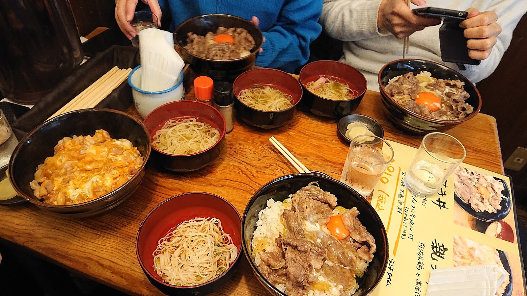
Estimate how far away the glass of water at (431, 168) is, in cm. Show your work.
Opposite edges: (450, 135), (420, 197)
Real size ≈ 11.0 cm
Apparent size = √((450 - 420)² + (197 - 135)²) = 69 px
Focal length ≈ 310 px
Depth = focal length × real size / apparent size = 310 × 11.0 / 69 = 49.4 cm
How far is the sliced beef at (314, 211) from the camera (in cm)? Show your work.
Opposite edges: (291, 200), (332, 213)
Real size ≈ 5.8 cm
Apparent size = √((332 - 291)² + (213 - 200)²) = 43 px
Depth = focal length × real size / apparent size = 310 × 5.8 / 43 = 41.8 cm
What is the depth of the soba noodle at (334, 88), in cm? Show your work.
Opposite edges: (306, 83), (355, 97)
Real size ≈ 10.4 cm
Apparent size = √((355 - 306)² + (97 - 83)²) = 51 px
Depth = focal length × real size / apparent size = 310 × 10.4 / 51 = 63.2 cm
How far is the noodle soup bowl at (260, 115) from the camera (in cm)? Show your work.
Opposite edges: (233, 94), (302, 94)
Real size ≈ 13.2 cm
Apparent size = 302 - 233 = 69 px
Depth = focal length × real size / apparent size = 310 × 13.2 / 69 = 59.3 cm
